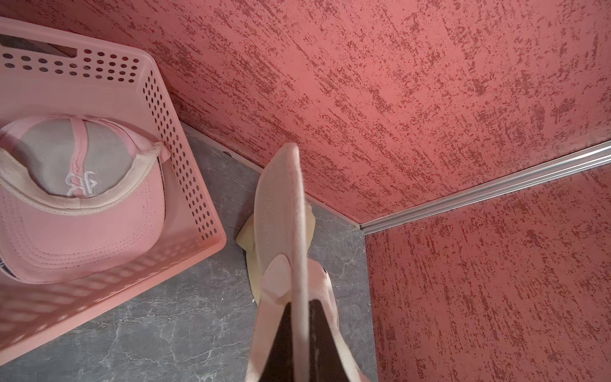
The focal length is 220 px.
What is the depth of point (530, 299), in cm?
49.6
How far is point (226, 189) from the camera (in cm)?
47.6
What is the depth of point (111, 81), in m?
0.368
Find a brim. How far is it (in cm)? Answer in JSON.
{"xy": [54, 248], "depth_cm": 25.7}
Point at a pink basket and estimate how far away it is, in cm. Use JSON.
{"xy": [107, 81], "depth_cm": 36.3}
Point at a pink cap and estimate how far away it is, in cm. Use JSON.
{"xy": [83, 199], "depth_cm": 29.5}
